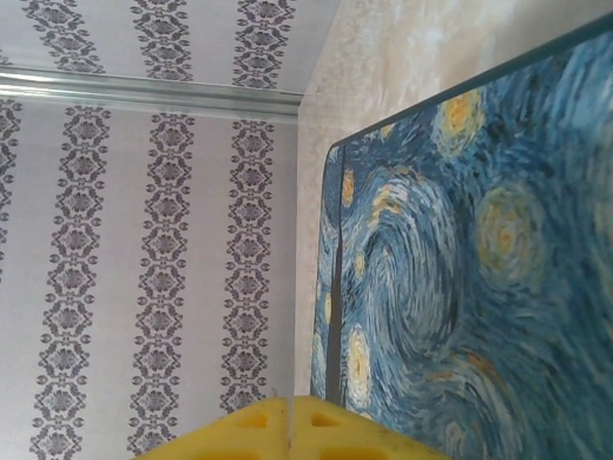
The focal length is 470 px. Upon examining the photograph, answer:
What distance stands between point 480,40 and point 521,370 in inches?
7.69

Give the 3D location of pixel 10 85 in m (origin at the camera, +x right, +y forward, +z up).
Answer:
(-0.465, 0.711, 0.227)

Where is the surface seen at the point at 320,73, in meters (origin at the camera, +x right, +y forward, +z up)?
(0.017, 0.592, 0.197)

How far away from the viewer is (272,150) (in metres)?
0.791

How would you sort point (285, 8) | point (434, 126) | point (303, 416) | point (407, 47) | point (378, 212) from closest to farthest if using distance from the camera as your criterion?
1. point (303, 416)
2. point (434, 126)
3. point (378, 212)
4. point (407, 47)
5. point (285, 8)

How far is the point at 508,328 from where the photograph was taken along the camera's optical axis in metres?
0.071

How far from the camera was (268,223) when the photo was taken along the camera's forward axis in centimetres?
76.5

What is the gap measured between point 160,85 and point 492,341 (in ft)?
2.509

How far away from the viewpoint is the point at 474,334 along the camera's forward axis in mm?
80

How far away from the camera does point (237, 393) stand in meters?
0.703

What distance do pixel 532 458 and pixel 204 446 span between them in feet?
0.153

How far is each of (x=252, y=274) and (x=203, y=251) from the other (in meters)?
0.087

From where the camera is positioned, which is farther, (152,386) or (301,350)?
(152,386)

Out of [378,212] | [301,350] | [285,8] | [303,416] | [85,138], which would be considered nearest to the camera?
[303,416]

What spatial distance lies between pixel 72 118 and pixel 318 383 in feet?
2.369

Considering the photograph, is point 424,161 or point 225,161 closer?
point 424,161

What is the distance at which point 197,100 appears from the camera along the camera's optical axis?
0.764 meters

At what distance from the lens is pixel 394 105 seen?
0.326 m

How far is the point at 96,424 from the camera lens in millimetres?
657

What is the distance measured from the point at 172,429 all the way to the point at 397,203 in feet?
2.222

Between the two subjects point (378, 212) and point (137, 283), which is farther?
point (137, 283)

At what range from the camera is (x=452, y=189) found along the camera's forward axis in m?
0.092

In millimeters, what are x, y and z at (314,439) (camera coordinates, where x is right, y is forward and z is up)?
(1, 72, -33)
